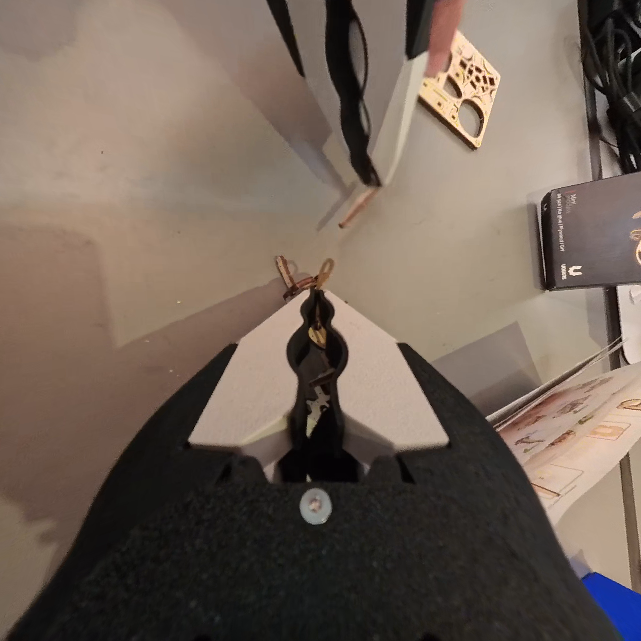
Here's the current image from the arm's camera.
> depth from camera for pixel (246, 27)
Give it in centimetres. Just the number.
17.2
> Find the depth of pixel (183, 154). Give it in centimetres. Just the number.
15.3
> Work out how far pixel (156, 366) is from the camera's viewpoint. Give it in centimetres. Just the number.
14.1
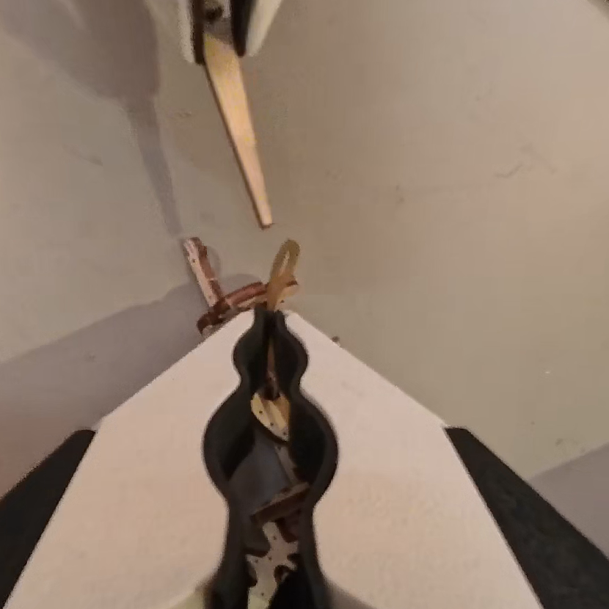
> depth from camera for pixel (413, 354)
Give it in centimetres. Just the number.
19.7
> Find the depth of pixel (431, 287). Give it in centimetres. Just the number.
20.5
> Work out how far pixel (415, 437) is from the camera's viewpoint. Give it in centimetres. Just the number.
9.2
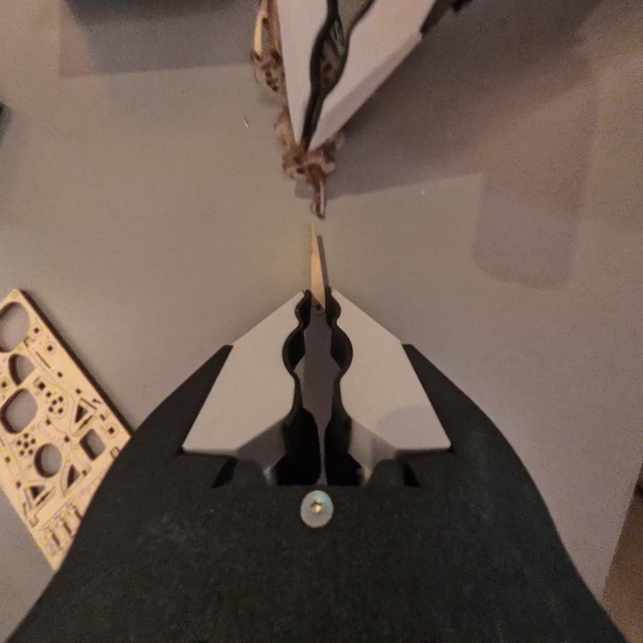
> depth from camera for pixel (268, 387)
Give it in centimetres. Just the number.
8.0
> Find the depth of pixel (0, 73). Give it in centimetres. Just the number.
21.2
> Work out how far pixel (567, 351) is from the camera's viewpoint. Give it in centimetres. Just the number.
14.1
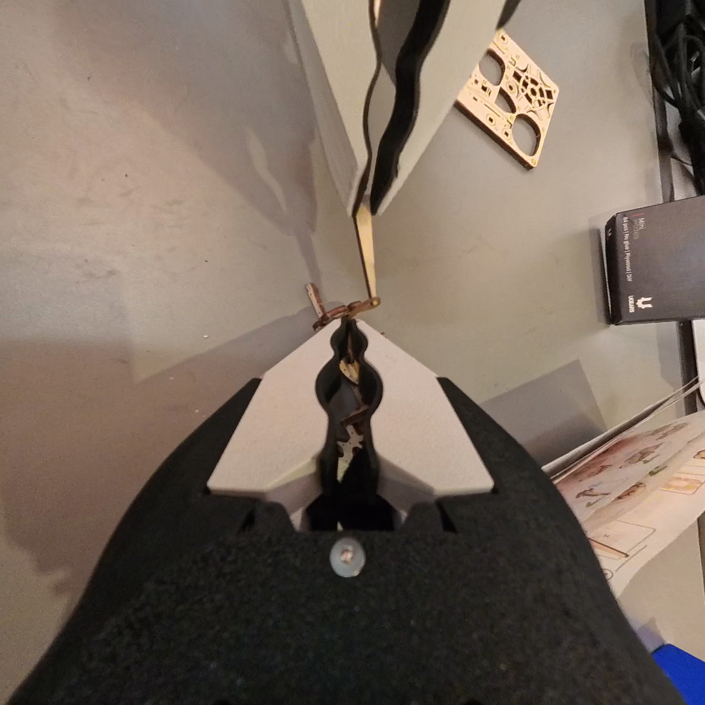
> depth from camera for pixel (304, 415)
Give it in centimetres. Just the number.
8.2
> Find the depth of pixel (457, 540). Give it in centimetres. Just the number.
5.2
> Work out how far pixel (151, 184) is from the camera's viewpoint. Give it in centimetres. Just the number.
14.6
